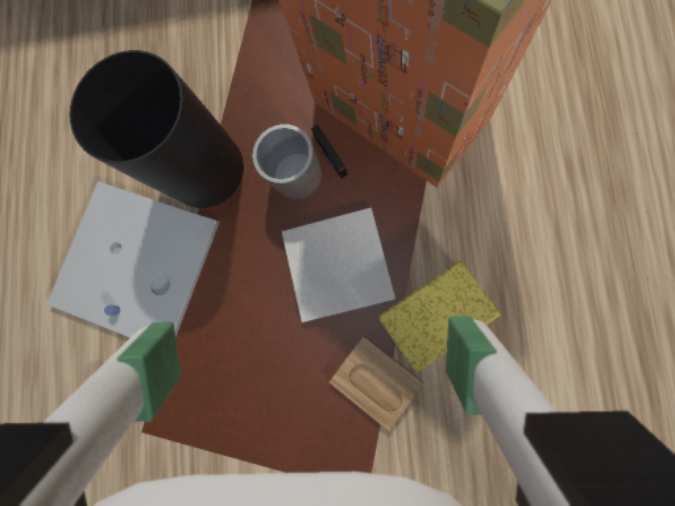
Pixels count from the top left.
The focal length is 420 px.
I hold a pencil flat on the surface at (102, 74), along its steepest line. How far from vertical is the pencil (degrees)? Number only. 0
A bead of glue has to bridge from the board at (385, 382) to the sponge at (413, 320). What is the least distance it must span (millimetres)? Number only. 6
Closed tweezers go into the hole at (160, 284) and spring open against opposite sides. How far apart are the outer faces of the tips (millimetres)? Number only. 23
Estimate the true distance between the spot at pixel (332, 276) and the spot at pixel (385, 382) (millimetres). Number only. 119
